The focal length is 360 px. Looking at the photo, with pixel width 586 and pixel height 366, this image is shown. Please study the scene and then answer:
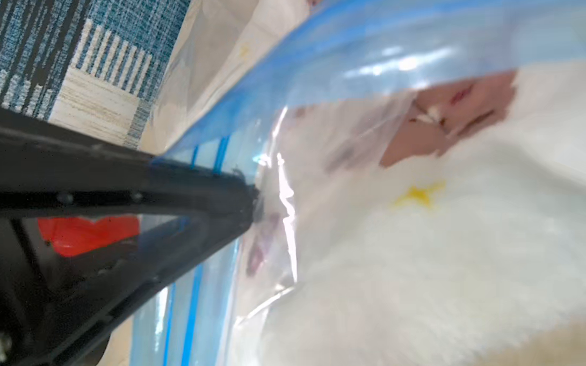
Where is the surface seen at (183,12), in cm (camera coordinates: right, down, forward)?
(-18.6, -27.0, 61.9)

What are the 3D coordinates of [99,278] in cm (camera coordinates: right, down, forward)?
(-5.6, 2.6, 10.5)

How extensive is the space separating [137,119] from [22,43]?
178 millimetres

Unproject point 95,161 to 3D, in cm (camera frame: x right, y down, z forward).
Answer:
(-4.8, -0.5, 8.8)

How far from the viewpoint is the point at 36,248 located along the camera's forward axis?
0.096 m

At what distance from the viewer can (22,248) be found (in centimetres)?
9.1

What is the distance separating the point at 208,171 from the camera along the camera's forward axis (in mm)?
113

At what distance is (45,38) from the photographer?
505 millimetres

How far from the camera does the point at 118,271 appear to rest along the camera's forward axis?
4.15 inches

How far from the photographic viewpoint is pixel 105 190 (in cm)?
9.1

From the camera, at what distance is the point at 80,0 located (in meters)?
0.520

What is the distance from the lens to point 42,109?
1.719 ft

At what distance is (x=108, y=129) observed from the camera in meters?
0.590
